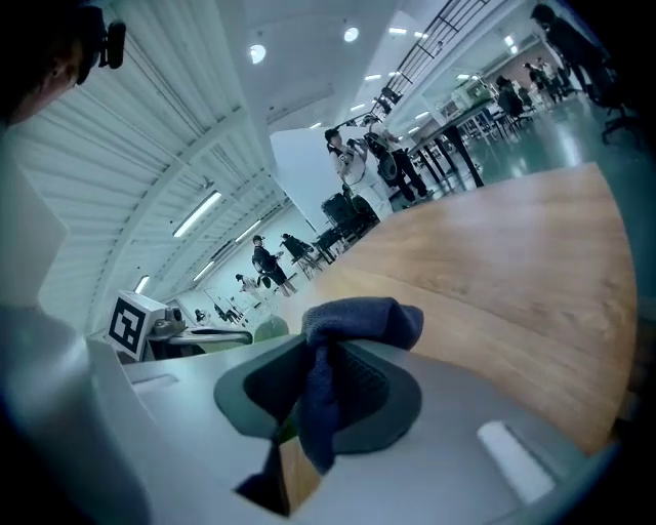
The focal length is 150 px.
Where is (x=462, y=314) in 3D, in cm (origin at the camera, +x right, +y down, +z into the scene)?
(20.3, 8.4, 17.6)

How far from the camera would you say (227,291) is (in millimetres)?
4565

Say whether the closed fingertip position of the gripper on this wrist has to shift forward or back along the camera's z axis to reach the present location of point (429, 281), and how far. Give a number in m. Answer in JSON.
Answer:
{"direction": "forward", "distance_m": 0.175}

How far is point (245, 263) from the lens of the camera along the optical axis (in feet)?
15.62

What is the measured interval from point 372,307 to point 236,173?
3.74 metres

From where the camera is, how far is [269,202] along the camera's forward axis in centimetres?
476.7

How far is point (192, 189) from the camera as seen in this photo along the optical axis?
2145 mm

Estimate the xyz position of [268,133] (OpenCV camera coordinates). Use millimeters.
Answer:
(-929, -2025, 2062)

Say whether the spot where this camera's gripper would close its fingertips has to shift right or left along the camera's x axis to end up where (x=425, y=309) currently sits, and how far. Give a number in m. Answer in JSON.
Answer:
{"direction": "right", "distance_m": 0.184}

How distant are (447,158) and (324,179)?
277.0cm

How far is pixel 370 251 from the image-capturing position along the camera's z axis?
66.1 cm

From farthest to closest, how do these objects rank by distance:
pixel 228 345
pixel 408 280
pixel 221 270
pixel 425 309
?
pixel 221 270 → pixel 408 280 → pixel 425 309 → pixel 228 345

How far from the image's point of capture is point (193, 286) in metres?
4.26

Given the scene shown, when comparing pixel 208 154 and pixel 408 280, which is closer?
pixel 408 280

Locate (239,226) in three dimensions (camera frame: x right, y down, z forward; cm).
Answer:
(-274.3, -100.2, 456.9)

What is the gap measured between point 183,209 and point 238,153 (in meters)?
1.54

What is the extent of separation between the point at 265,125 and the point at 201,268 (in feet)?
15.32

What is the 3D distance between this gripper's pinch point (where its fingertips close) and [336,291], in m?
0.46

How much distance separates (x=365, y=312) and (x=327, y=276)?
0.69 meters

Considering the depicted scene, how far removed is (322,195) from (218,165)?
2304 mm

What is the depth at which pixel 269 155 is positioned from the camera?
8.660 ft

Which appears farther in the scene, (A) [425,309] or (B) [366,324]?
(A) [425,309]

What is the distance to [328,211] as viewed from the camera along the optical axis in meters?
3.38

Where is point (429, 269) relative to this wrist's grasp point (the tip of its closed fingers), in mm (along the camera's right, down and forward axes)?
(244, -26, 203)

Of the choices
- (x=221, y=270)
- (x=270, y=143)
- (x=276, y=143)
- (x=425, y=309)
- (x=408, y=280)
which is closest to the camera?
(x=425, y=309)

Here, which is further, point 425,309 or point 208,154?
point 208,154

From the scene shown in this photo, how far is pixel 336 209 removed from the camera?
3352mm
